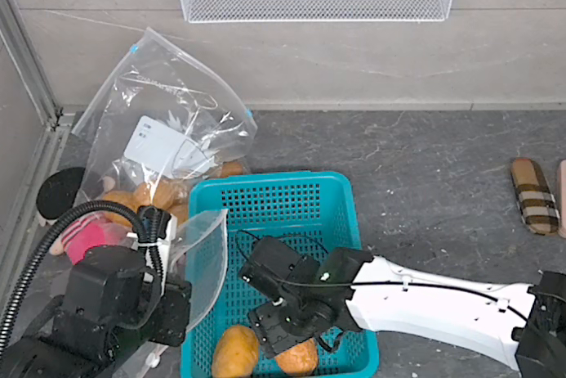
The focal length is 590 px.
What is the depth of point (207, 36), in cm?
113.4
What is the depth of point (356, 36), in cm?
113.6
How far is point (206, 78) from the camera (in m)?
1.016
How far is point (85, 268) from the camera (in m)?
0.516
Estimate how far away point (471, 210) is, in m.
1.075
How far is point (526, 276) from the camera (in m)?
0.993
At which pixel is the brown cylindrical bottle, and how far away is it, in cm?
(538, 204), 104.8 cm
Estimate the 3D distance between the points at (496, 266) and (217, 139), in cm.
51.9
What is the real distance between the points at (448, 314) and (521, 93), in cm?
82.8
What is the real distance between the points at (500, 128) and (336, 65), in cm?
35.7
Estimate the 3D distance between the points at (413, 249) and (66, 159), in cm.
68.6
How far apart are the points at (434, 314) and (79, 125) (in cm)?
81.1
